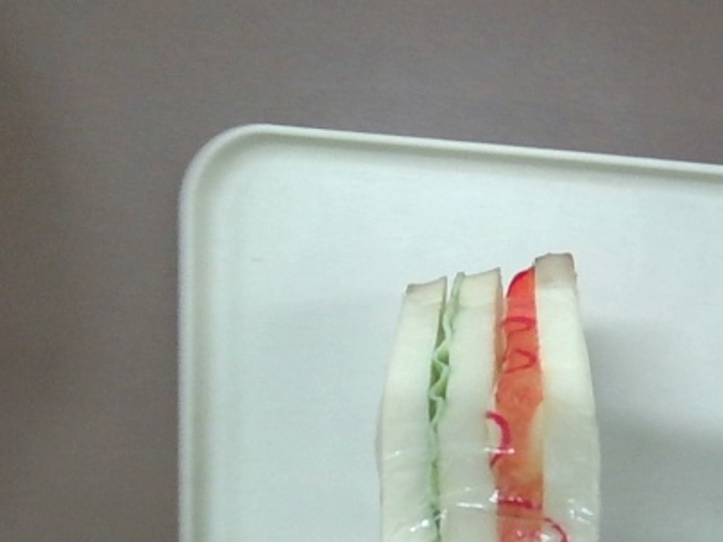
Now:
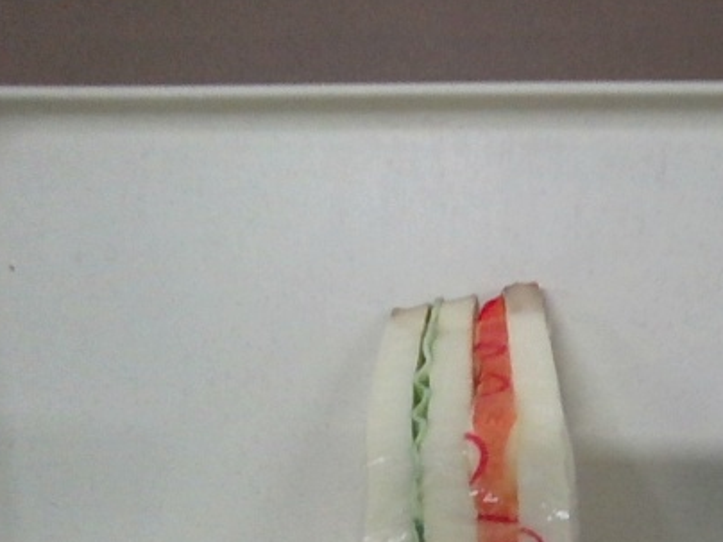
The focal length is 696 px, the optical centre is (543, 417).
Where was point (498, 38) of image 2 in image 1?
[654, 119]
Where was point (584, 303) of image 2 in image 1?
[697, 326]
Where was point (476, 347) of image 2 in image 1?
moved
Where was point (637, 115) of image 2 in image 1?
out of view
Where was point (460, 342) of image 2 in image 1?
moved
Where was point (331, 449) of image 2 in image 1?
hidden
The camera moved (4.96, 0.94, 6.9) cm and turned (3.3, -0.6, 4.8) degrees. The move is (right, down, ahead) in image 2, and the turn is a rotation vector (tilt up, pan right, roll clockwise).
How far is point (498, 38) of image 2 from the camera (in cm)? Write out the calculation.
In image 1: (654, 119)
Lens distortion: small
Corrected for the turn = (654, 119) rotated by (-3.3, 0.6, -4.8) degrees = (636, 157)
Shift in x = 636 - 498 = 138 px
Pixels from centre = 636 - 543 = 93 px
Depth = (focal length * move right - pixels from centre * move ahead) / shift = (696 * 4.96 - 93 * 6.9) / 138 = (3452.16 - 641.7) / 138 = 2810.46 / 138 = 20.4 cm
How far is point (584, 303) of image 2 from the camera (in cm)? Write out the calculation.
In image 1: (697, 326)
Lens distortion: small
Corrected for the turn = (697, 326) rotated by (-3.3, 0.6, -4.8) degrees = (697, 354)
Shift in x = 697 - 584 = 113 px
Pixels from centre = 697 - 543 = 154 px
Depth = (focal length * move right - pixels from centre * move ahead) / shift = (696 * 4.96 - 154 * 6.9) / 113 = (3452.16 - 1062.6) / 113 = 2389.56 / 113 = 21.1 cm
